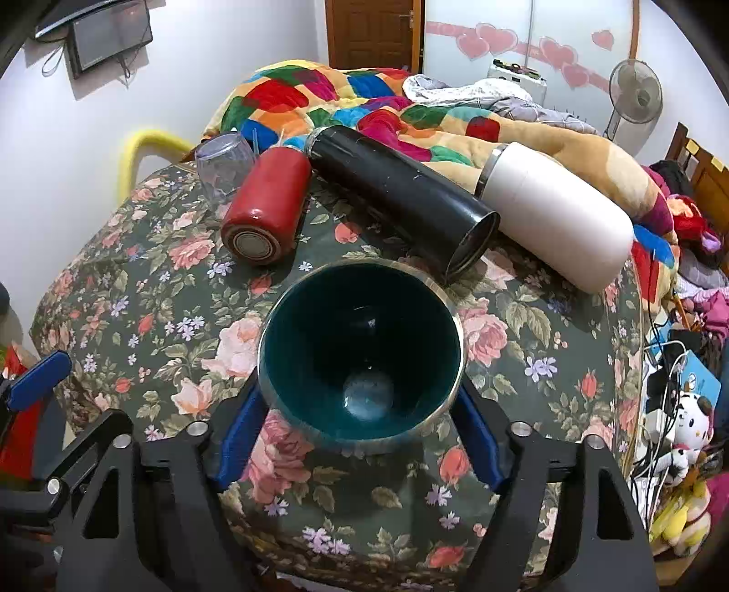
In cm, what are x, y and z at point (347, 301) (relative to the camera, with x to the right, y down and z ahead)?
(-0.3, 0.0, 12.1)

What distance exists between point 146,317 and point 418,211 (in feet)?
0.83

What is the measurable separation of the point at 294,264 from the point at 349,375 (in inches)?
4.79

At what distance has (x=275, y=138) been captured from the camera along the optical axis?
518mm

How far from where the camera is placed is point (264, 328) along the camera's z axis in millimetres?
97

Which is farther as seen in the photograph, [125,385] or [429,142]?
[429,142]

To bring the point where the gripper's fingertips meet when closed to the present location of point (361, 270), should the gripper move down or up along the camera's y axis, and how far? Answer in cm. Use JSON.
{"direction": "up", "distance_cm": 4.9}

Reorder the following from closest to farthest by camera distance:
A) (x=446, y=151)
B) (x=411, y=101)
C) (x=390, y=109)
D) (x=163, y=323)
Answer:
(x=163, y=323) < (x=446, y=151) < (x=390, y=109) < (x=411, y=101)

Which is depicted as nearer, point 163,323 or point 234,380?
point 234,380

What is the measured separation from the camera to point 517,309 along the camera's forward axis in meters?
0.19

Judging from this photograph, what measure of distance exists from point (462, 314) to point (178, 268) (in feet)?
0.87

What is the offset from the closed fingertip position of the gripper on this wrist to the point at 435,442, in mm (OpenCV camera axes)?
(47, 48, 20)

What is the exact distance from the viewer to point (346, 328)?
0.424 ft

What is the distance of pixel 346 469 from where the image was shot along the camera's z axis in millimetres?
144

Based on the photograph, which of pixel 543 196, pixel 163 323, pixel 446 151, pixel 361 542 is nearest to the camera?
pixel 361 542

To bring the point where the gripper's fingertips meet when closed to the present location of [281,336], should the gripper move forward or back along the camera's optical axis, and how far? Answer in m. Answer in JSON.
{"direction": "back", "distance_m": 0.025}

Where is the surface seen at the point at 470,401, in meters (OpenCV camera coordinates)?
(0.040, 0.034, 0.087)

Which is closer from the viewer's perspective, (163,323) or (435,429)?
(435,429)

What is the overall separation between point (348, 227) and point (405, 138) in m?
0.41

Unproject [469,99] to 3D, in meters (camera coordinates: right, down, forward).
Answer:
(0.318, -0.560, 0.587)

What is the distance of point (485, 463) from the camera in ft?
0.22

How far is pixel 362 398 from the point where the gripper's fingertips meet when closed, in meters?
0.01

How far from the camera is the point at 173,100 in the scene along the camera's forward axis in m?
0.92

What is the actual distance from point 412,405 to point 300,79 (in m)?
0.86

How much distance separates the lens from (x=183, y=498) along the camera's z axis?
0.147 ft

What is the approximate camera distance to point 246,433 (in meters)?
0.08

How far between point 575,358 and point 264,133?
25.77 inches
